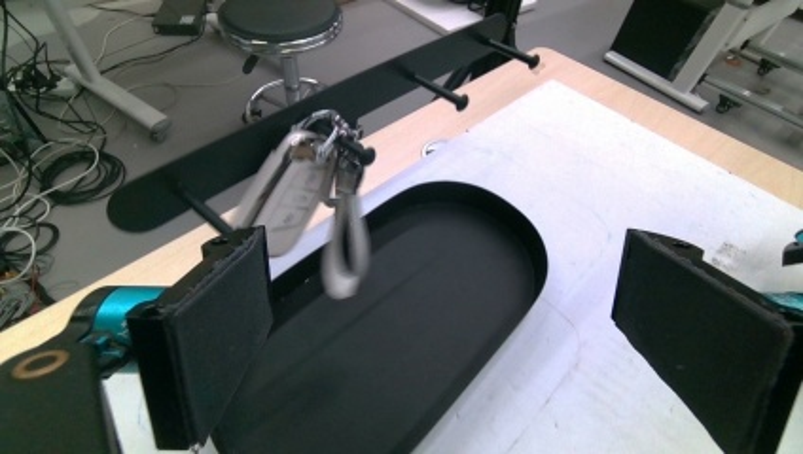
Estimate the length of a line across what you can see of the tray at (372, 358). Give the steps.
Actual size ≈ 15.6 cm
Edges: (292, 268), (453, 400)
Size in the image = √((453 - 292)² + (400 - 268)²) = 208 px
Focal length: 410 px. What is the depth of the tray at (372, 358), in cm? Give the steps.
Depth = focal length · actual size / size in the image = 410 · 15.6 / 208 = 30.8 cm
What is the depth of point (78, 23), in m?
1.810
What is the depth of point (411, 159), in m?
0.480
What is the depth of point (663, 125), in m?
0.575
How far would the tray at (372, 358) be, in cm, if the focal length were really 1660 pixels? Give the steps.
Depth = focal length · actual size / size in the image = 1660 · 15.6 / 208 = 124.5 cm
